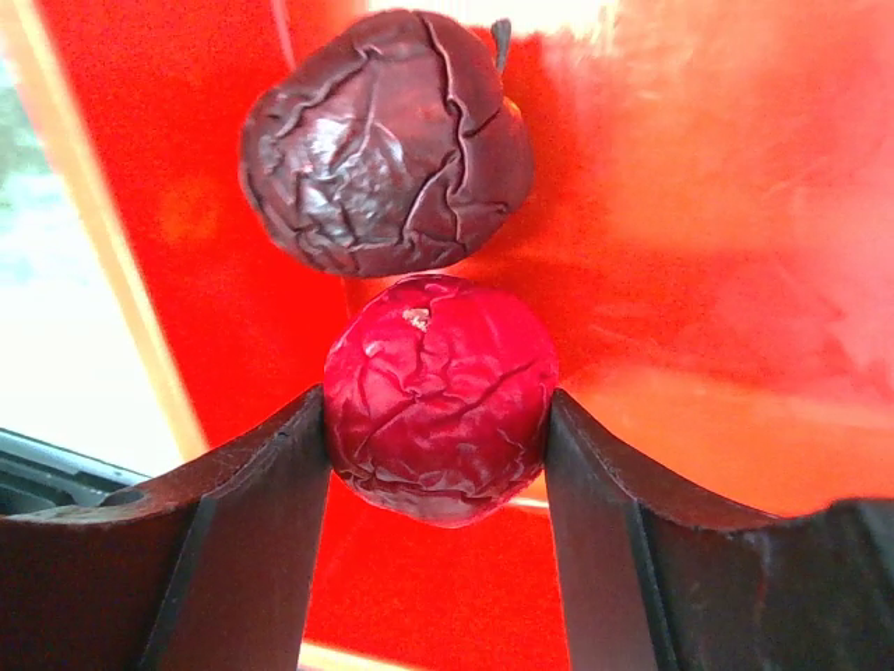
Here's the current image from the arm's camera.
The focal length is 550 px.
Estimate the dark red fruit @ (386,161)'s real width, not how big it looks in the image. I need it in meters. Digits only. 0.063
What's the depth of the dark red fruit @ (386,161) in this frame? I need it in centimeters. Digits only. 11.3
